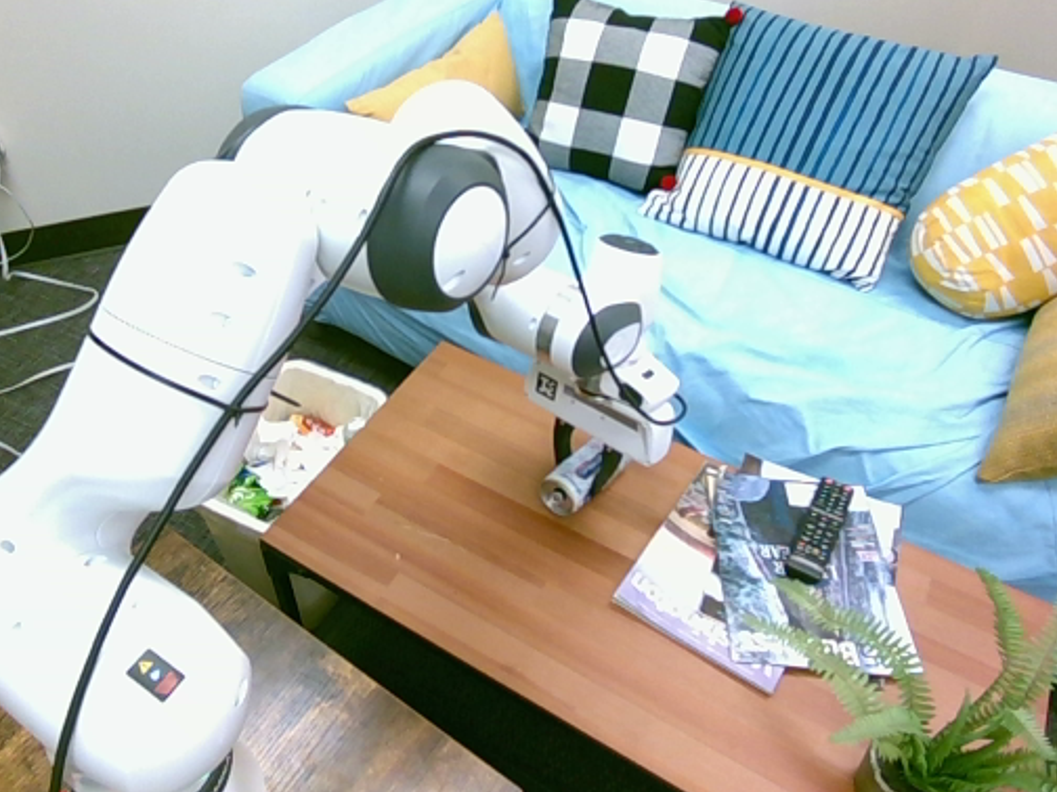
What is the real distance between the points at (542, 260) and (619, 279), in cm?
23.4
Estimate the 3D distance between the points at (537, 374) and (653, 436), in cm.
17.5
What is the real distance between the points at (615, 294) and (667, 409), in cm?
17.7
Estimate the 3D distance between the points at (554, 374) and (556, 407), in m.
0.045
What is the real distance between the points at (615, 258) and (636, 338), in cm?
8.7
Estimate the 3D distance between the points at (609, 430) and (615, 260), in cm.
22.7
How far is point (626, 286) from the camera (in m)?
0.875
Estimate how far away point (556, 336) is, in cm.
86.0
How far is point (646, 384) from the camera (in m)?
0.947
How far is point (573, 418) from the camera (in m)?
1.048
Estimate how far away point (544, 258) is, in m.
0.667
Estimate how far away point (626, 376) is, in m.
0.950
